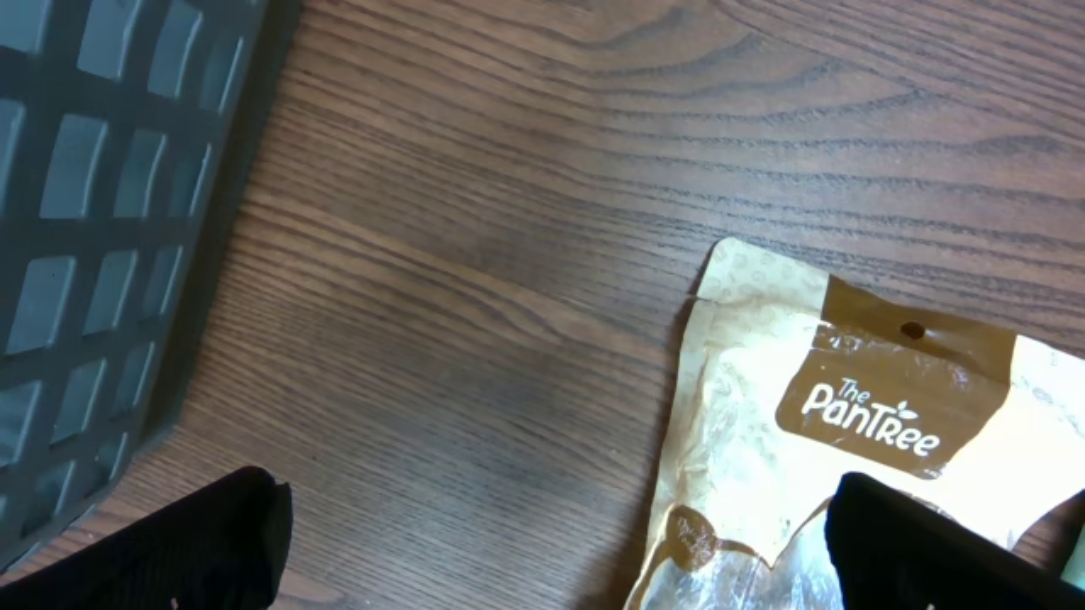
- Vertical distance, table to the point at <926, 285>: 0 millimeters
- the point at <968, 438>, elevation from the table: 17 millimeters
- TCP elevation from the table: 134 millimeters
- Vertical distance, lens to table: 223 millimeters
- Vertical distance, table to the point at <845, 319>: 17 millimeters
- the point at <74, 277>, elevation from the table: 92 millimeters
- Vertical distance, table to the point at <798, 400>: 19 millimeters
